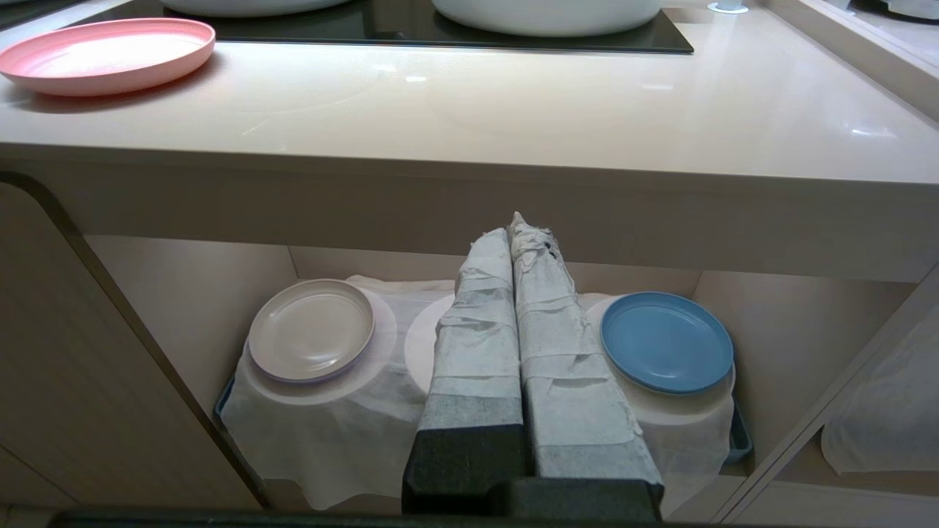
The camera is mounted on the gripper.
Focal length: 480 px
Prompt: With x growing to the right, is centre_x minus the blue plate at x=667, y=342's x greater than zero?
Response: no

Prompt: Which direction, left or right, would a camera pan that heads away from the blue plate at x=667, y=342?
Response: left

